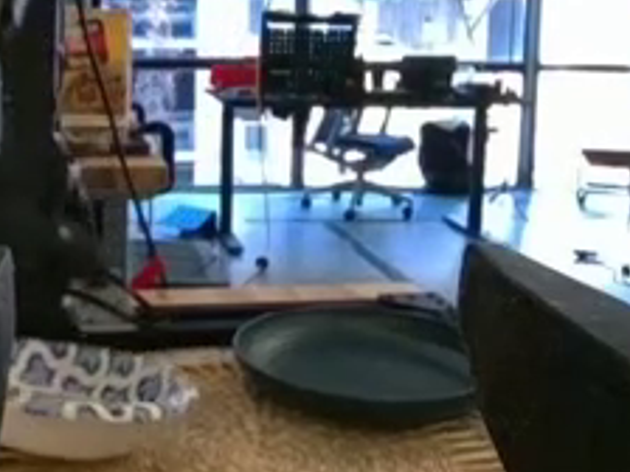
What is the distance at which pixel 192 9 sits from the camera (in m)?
3.529

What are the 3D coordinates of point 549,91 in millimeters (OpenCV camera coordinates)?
(954, -611, 3894)

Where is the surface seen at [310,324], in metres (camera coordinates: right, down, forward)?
(-0.007, 0.066, 0.701)

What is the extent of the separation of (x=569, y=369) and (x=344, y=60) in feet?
11.230

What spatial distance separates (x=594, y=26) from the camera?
3887 mm

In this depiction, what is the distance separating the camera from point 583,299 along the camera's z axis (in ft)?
0.307

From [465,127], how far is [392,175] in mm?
341

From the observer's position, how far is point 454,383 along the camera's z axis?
63.4cm

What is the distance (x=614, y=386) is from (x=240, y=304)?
664 millimetres

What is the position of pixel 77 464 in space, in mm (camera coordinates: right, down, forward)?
(-132, 126, 498)

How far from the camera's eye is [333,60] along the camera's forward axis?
3.431m

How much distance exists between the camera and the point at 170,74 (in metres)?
3.529

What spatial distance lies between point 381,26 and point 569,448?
3.744 meters

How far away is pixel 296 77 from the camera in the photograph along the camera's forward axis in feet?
11.194

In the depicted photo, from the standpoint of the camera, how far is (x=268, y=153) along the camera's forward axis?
362.6 cm

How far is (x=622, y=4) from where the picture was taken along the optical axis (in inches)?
153.41
